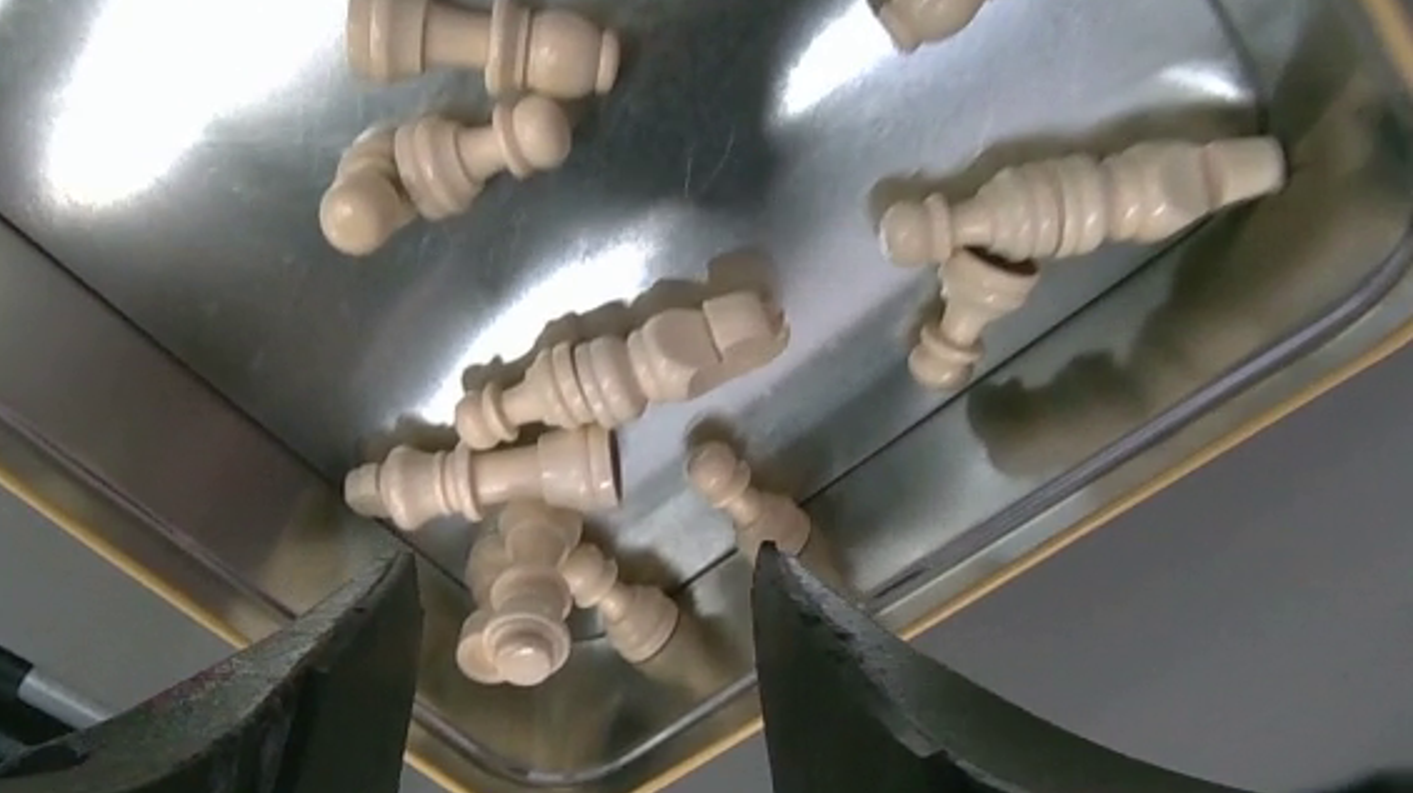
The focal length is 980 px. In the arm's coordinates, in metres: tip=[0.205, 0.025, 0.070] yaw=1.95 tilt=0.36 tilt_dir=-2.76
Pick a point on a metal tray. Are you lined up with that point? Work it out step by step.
Metal tray: at (76, 266)
Where the gripper would land: (591, 430)
Gap right in the picture ≈ -0.099 m
Gap up in the picture ≈ 0.027 m
Picture right, in the arm's axes = (cos(yaw), sin(yaw)) = (cos(1.95), sin(1.95)) = (-0.370, 0.929)
Picture up, in the arm's axes = (-sin(yaw), cos(yaw)) = (-0.929, -0.370)
Move = gap right × picture right + gap up × picture up = -0.099 × (-0.370, 0.929) + 0.027 × (-0.929, -0.370) = (0.012, -0.102) m
Goal = tip + move = (0.205, 0.025) + (0.012, -0.102) = (0.217, -0.077) m
Distance to move = √(0.012² + (-0.102)²) = 0.103 m
Lined up (within 0.02 m)? 0.103 ≥ 0.02, so no
